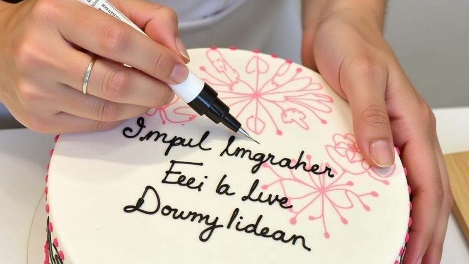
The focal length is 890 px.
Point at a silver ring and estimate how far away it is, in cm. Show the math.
Pixel: (87, 74)
Edges: (82, 93), (94, 56)
Span in pixels = sqrt((94 - 82)**2 + (93 - 56)**2) = 39 px
Physical span ~ 1.9 cm
Depth = focal length * physical span / span in pixels = 890 * 1.9 / 39 = 43.4 cm
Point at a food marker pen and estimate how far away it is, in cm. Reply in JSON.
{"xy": [96, 0], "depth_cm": 45.3}
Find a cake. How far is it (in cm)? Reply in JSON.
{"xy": [228, 242], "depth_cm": 45.3}
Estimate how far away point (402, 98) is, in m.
0.522
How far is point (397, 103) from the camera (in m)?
0.522
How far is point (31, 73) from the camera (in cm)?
44.7
